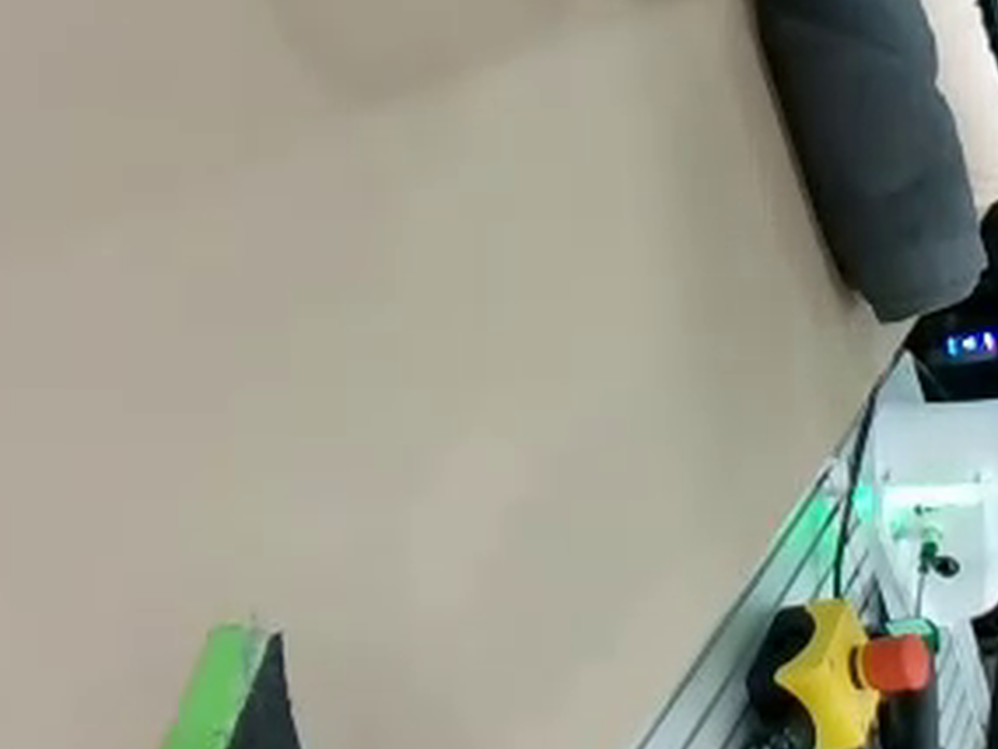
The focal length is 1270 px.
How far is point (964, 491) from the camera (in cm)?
99.3
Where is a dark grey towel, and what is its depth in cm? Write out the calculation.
Location: (849, 47)
Edge pixels: (792, 133), (937, 91)
Apparent size = √((937 − 792)² + (133 − 91)²) = 151 px
Physical size ≈ 7.6 cm
Depth = focal length × physical size / apparent size = 1270 × 7.6 / 151 = 63.9 cm
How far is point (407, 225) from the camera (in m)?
0.361
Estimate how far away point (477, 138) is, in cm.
39.9
